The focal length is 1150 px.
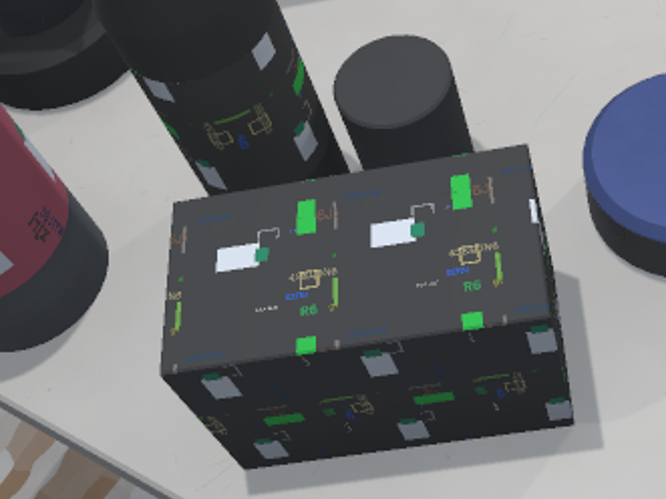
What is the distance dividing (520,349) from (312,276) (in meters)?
0.074

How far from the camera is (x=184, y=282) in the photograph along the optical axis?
1.323 feet

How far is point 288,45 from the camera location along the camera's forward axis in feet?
1.434

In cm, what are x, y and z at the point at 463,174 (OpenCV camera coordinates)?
(4.5, -2.6, 39.6)

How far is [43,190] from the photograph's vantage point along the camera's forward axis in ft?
1.571

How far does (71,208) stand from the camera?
0.503 m

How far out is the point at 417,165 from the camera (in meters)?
0.404

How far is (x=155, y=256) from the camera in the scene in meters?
0.525

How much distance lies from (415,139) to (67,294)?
0.166 metres

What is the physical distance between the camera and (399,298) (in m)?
0.376

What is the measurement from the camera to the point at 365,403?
0.407 m

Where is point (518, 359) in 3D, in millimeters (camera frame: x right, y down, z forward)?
(62, 37, 382)
